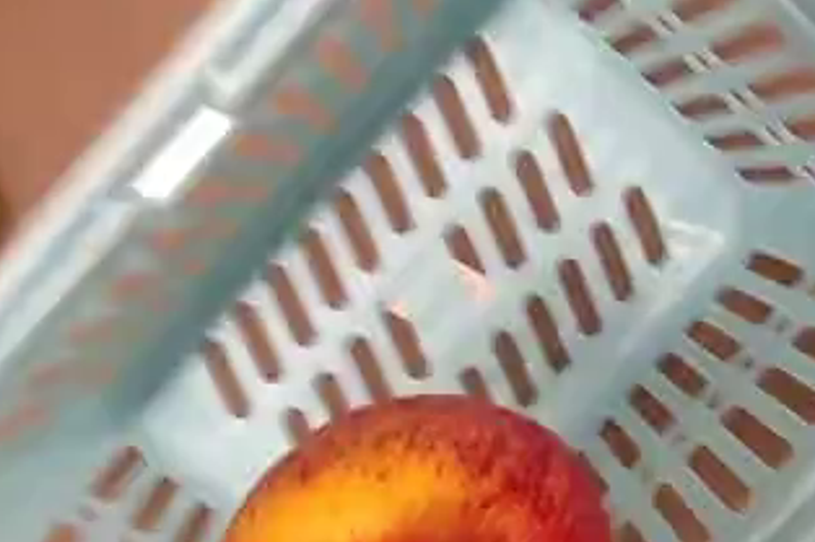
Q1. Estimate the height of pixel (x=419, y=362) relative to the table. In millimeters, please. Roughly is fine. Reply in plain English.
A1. Measured up from the table, pixel (x=419, y=362) is at 0 millimeters.

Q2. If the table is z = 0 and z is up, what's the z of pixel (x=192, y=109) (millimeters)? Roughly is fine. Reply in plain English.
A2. Pixel (x=192, y=109) is 175 millimeters above the table.

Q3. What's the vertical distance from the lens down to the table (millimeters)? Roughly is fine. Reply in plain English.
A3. The lens's height over the table is 443 millimeters.

